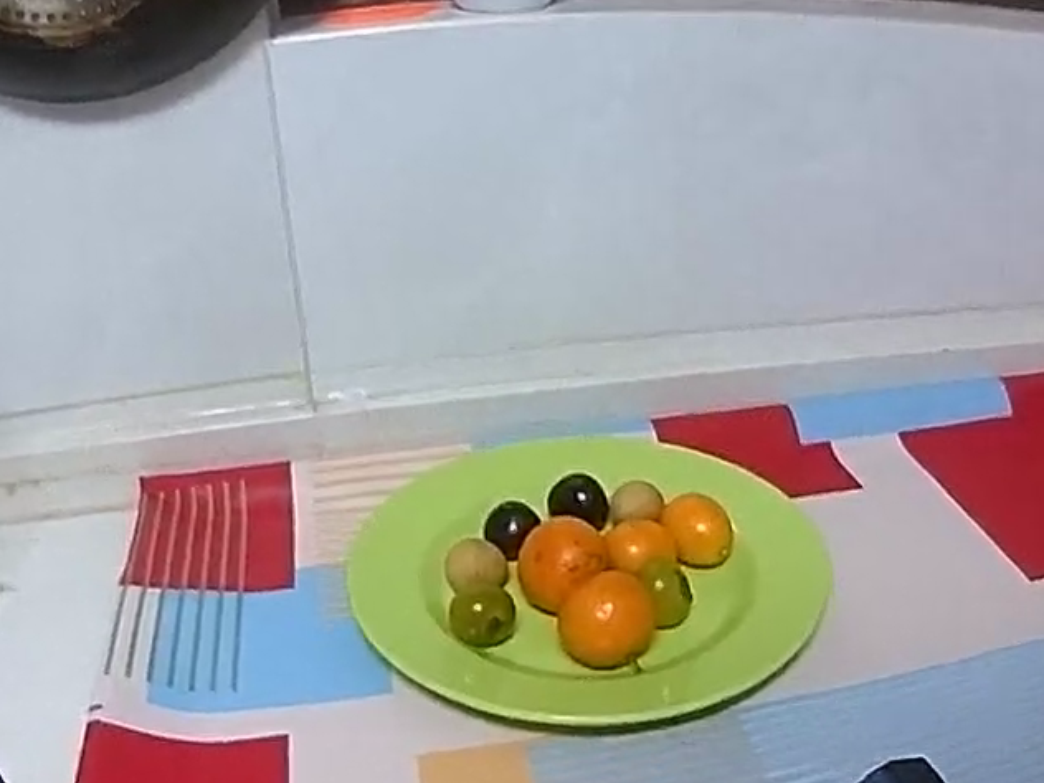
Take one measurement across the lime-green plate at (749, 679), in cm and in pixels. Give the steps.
Physical span ≈ 21.8 cm
Edge pixels: (349, 598), (831, 571)
Span in the image = √((831 - 349)² + (598 - 571)²) = 483 px
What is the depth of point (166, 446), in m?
0.556
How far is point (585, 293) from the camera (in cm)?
55.3
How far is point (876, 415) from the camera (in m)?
0.569
